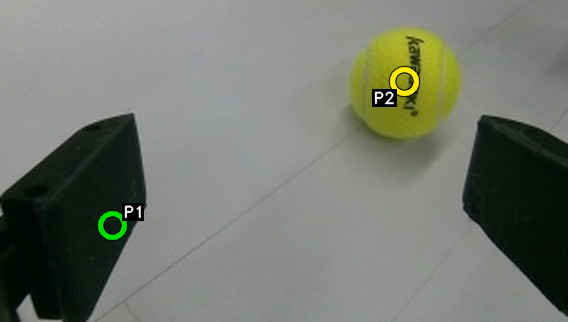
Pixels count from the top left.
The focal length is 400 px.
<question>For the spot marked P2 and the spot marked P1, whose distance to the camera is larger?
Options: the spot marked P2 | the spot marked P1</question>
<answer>the spot marked P2</answer>
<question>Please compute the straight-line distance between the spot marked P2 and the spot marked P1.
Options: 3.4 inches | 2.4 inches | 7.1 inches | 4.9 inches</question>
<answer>7.1 inches</answer>
